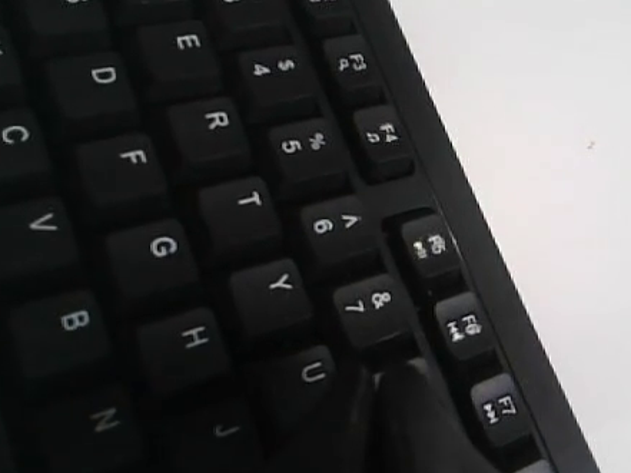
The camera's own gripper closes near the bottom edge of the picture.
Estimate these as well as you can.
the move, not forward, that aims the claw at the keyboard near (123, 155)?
Left by 0.049 m, up by 0.043 m
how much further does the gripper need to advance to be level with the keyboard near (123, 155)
0.038 m
